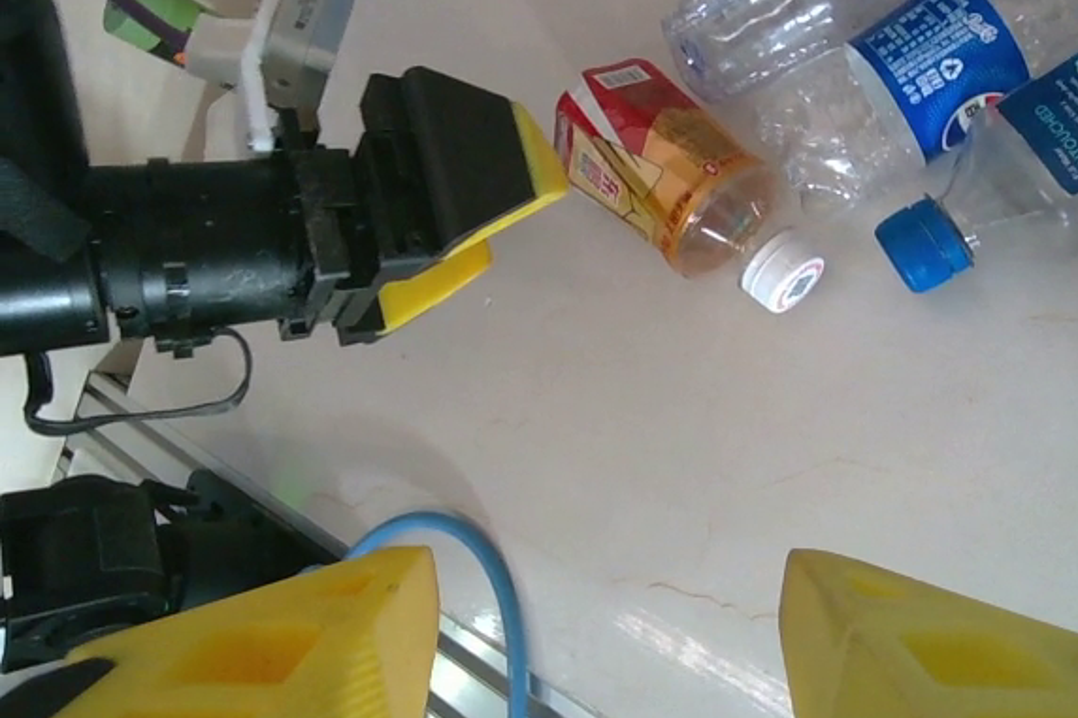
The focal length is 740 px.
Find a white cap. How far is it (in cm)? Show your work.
Pixel: (784, 270)
Edge pixels: (755, 300), (809, 245)
Apparent size = √((809 − 755)² + (300 − 245)²) = 77 px
Physical size ≈ 3.0 cm
Distance = focal length × physical size ÷ apparent size = 740 × 3.0 ÷ 77 = 28.8 cm
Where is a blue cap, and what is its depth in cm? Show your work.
Pixel: (926, 242)
Edge pixels: (902, 210), (947, 282)
Apparent size = √((947 − 902)² + (282 − 210)²) = 85 px
Physical size ≈ 3.0 cm
Distance = focal length × physical size ÷ apparent size = 740 × 3.0 ÷ 85 = 26.1 cm
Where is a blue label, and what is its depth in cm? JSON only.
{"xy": [943, 48], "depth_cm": 25.1}
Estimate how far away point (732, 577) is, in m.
0.311
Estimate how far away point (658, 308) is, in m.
0.355
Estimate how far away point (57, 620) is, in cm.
34.1
